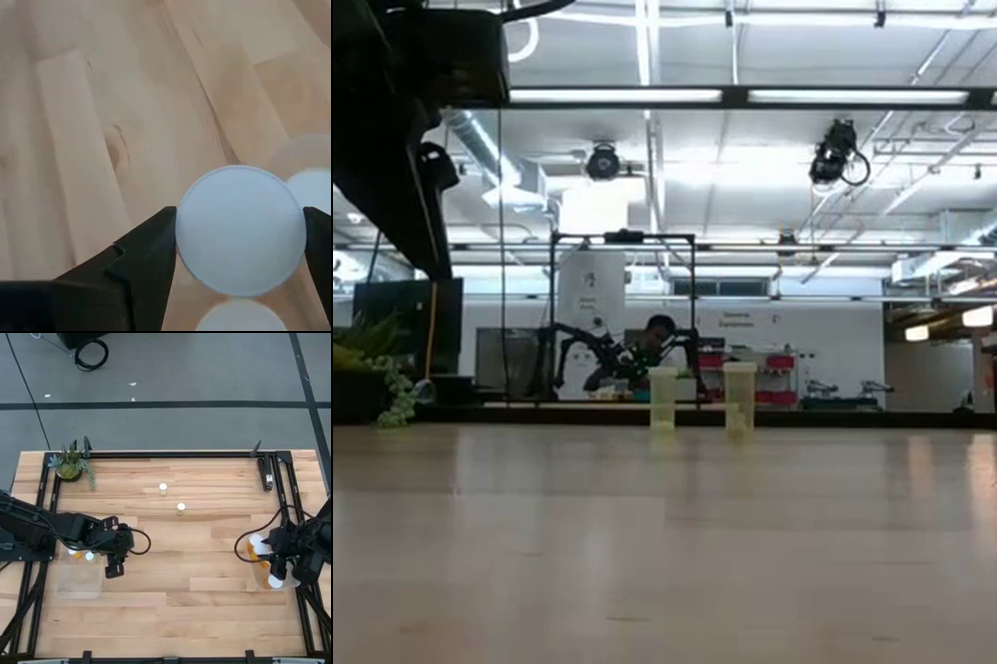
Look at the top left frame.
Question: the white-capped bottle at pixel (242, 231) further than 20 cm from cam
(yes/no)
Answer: No.

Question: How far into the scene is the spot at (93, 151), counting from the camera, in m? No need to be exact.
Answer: 0.25 m or so.

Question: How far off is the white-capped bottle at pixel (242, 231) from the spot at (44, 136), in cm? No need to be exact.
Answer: Just about 22 cm.

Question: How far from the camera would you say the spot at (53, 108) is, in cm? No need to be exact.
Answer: It's 27 cm away.

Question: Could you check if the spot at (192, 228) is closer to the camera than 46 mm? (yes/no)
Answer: No.

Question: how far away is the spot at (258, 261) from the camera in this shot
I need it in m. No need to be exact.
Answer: I'd estimate 0.09 m.

